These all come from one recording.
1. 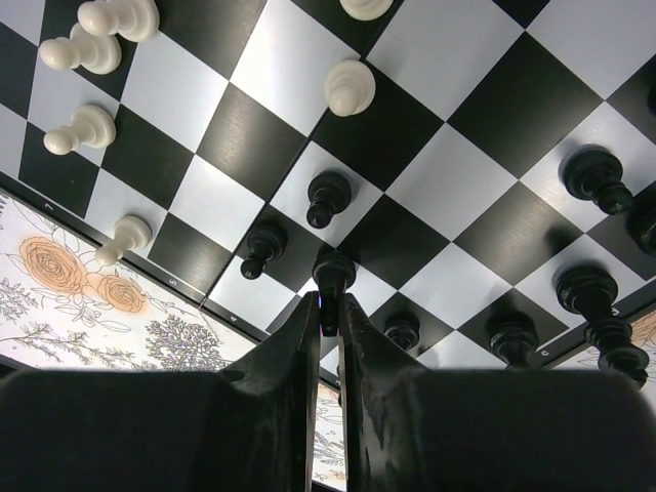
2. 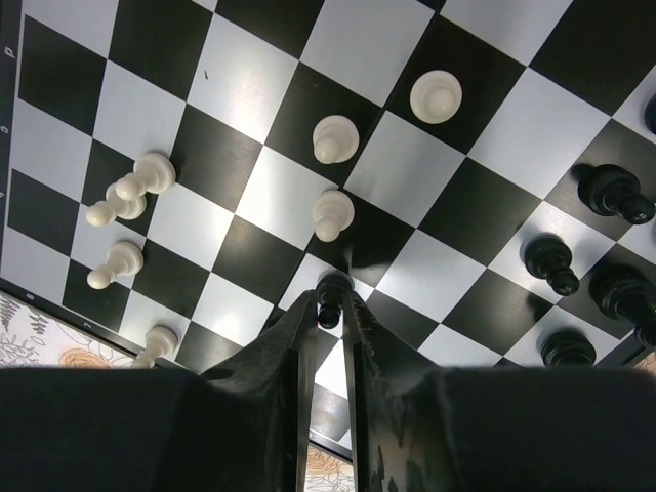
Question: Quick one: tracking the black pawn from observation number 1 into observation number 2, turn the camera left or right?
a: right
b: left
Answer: a

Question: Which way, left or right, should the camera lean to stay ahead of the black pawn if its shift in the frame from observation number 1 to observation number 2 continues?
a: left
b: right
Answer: b

